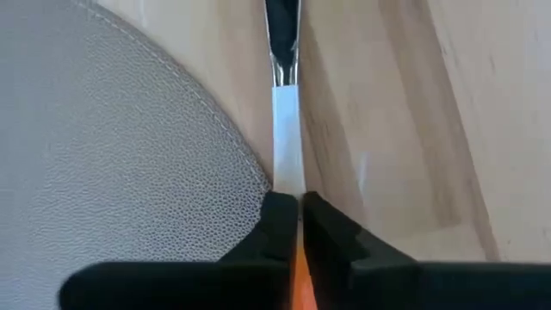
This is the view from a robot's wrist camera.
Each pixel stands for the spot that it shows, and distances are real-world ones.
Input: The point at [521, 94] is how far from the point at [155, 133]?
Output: 135mm
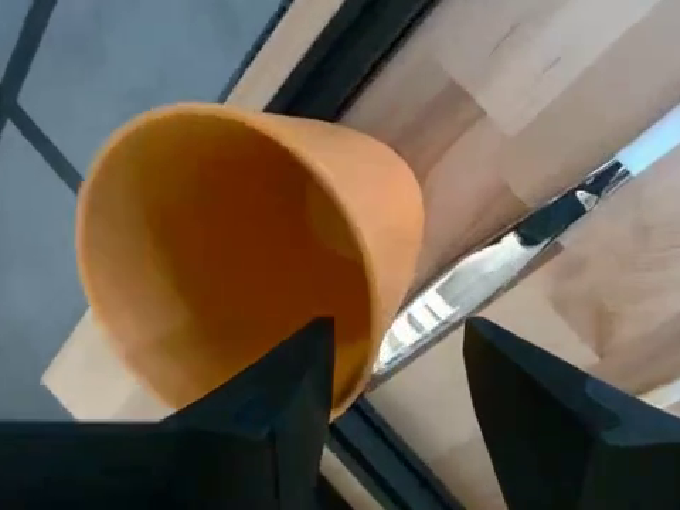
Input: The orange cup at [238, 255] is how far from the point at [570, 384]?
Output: 112mm
